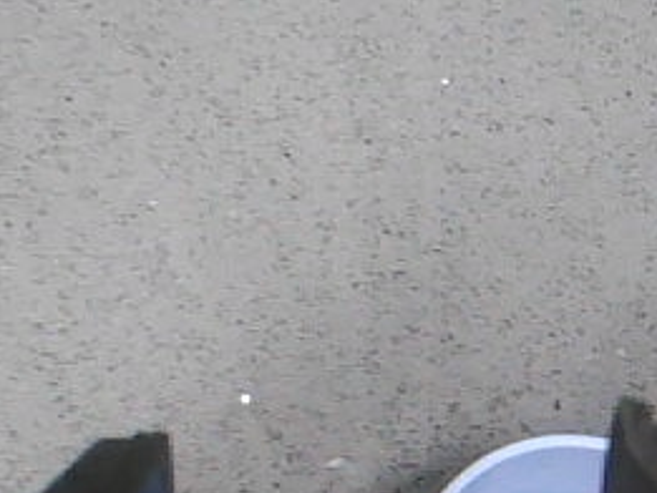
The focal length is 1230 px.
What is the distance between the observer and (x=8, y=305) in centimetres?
42.0

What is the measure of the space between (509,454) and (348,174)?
0.173 meters

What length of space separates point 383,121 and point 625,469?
339 mm

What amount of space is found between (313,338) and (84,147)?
0.111 m

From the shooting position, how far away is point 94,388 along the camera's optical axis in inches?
15.97

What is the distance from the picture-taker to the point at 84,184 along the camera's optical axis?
43.8cm

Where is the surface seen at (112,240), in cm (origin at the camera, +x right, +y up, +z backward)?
(-7.4, 0.2, -42.8)

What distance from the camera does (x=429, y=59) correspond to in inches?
17.87

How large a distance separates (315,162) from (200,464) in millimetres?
114

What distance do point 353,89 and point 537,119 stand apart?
0.222 feet

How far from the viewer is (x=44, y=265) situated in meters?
0.425

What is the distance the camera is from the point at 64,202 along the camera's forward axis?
1.429ft

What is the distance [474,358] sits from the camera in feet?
1.322

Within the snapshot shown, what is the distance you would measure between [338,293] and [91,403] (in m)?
0.088

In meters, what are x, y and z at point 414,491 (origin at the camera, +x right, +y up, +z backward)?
(0.027, -0.076, -0.385)

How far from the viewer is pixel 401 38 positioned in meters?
0.458

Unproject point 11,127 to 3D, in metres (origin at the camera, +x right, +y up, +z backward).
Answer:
(-0.114, 0.043, -0.449)

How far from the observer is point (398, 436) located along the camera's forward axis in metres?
0.393
